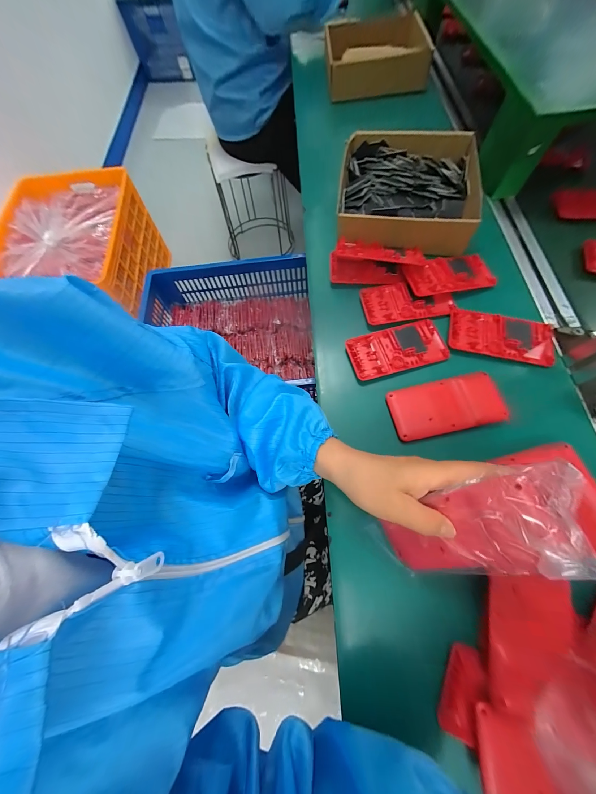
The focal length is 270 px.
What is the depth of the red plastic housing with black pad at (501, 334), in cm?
33.2
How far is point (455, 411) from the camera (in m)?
0.297
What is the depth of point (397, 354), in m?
0.334
